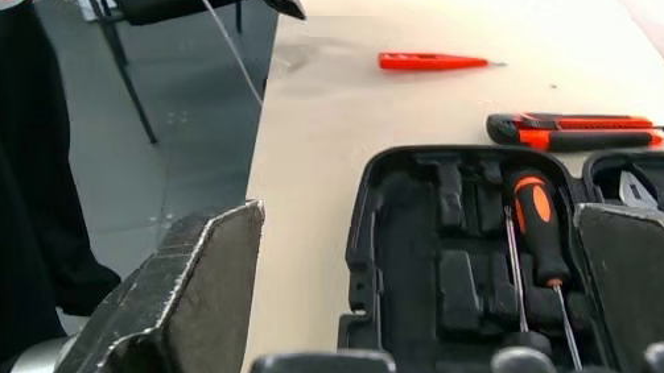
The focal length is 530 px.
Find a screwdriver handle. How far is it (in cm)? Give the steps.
Location: (535, 212)
Endpoints: (521, 232), (559, 225)
Apparent span = √((559 − 521)² + (232 − 225)²) = 39 px
Physical span ≈ 2.3 cm
Depth = focal length × physical span ÷ apparent span = 530 × 2.3 ÷ 39 = 31.3 cm
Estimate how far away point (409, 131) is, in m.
0.410
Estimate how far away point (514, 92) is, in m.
0.453
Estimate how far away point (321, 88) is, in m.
0.456
